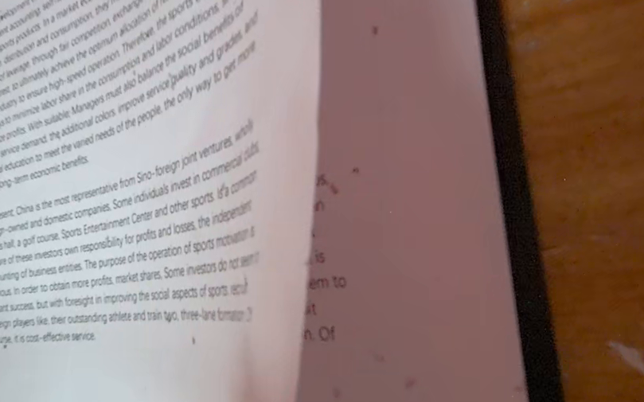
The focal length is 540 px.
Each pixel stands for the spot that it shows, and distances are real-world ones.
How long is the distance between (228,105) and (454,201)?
2.38 inches

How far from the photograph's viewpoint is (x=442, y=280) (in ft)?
0.379

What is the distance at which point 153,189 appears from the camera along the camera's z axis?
0.496 ft

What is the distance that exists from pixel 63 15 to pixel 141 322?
10.3 centimetres

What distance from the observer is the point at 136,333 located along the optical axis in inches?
5.90

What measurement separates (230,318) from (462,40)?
0.079 meters

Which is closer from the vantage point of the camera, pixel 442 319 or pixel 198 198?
pixel 442 319

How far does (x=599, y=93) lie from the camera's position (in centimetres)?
11.0

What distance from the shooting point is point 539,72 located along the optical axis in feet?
0.373

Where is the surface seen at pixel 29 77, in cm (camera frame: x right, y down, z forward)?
(-10.7, -4.3, 18.0)

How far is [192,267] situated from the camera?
14.2cm

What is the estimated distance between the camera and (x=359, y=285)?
122 mm

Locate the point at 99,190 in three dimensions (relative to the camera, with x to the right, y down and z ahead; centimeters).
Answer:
(-7.2, -0.3, 16.1)

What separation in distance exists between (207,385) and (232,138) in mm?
62

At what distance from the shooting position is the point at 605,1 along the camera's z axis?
11.0 centimetres

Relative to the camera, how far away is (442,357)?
11.5cm

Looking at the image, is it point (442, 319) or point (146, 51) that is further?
point (146, 51)

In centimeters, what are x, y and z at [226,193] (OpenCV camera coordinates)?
(-2.6, -0.2, 13.9)
